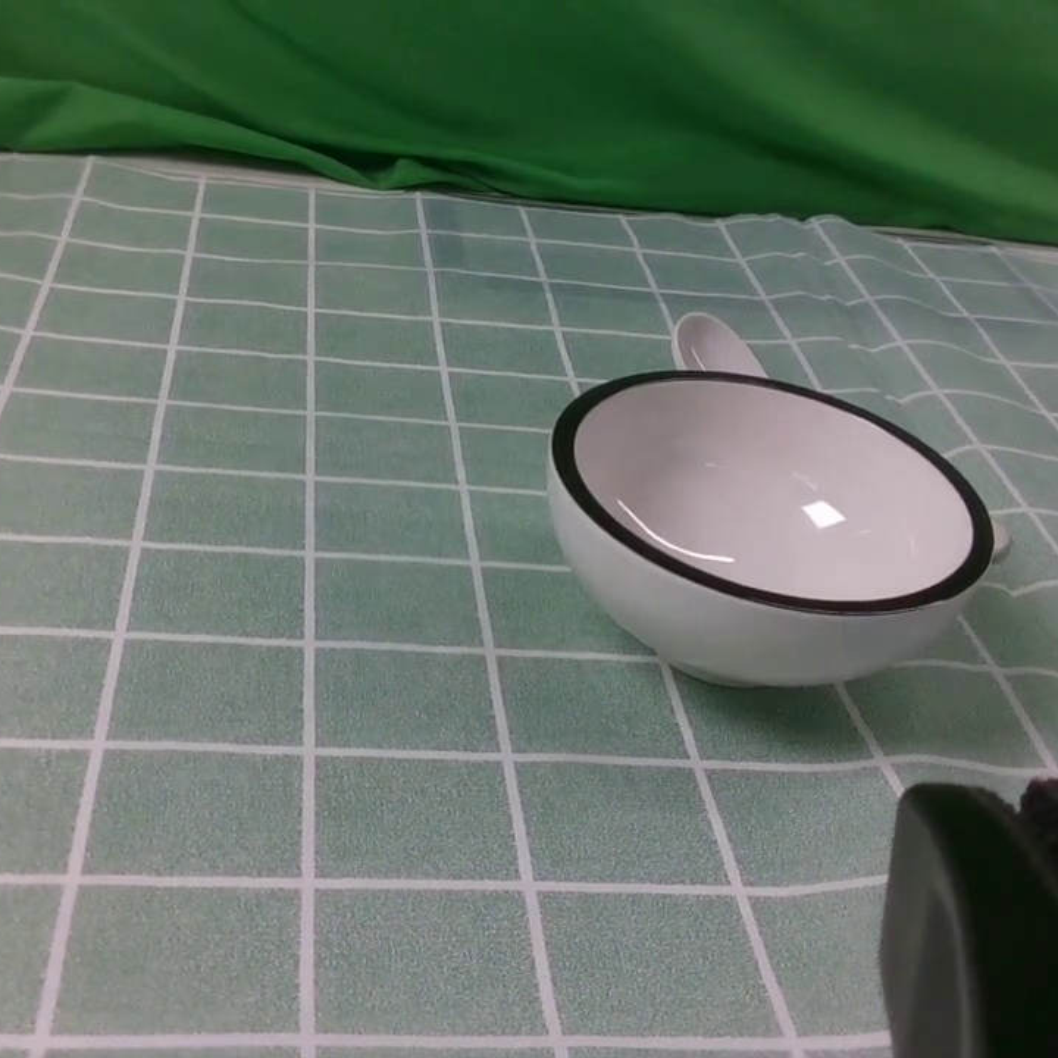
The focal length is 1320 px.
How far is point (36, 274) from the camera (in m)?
0.485
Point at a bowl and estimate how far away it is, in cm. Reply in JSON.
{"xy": [773, 534], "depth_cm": 37.3}
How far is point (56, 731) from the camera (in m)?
0.307
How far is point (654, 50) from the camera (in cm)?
59.7
